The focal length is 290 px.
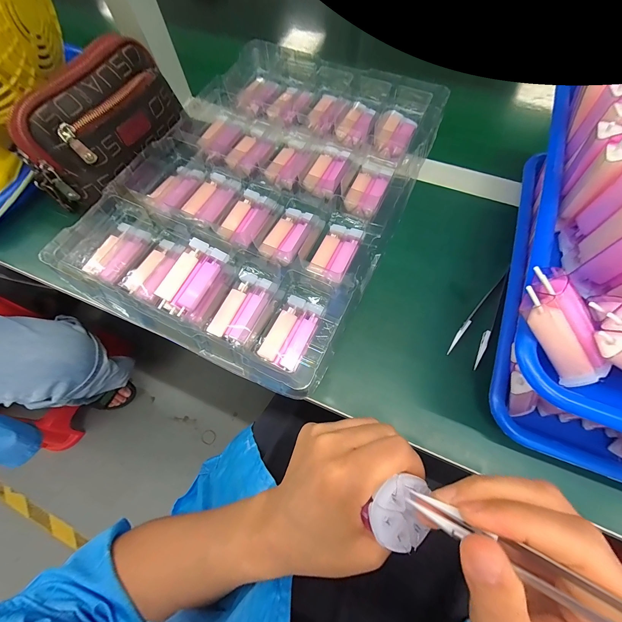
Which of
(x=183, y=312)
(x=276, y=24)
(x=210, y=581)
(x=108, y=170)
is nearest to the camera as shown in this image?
(x=210, y=581)

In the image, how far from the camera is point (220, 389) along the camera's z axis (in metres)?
0.961

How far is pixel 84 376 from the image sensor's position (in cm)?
54.3

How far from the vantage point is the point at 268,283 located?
0.296 meters

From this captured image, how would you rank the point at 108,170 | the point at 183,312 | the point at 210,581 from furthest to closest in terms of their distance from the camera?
the point at 108,170 → the point at 183,312 → the point at 210,581

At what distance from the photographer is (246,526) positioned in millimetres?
197

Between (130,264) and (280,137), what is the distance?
240 millimetres

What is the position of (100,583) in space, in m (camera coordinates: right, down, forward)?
(-0.152, 0.197, 0.210)

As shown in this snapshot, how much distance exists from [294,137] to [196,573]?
0.445 meters

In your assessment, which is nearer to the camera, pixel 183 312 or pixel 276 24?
pixel 183 312

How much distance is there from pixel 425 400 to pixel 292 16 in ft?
9.070

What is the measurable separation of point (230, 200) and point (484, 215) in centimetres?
29.4

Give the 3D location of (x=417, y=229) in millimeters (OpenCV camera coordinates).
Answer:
(123, -94, 337)

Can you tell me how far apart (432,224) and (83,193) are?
1.320ft

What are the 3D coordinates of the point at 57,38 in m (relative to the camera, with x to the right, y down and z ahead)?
(-0.292, -0.314, 0.335)

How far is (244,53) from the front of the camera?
407mm

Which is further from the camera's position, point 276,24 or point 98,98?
point 276,24

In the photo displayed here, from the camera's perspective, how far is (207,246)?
28.5 centimetres

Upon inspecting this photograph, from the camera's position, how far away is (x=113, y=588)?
0.208 metres

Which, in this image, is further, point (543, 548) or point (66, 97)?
point (66, 97)

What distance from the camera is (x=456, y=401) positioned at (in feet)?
0.856

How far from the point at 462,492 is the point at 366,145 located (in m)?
0.377

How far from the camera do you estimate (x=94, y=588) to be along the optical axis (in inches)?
8.17
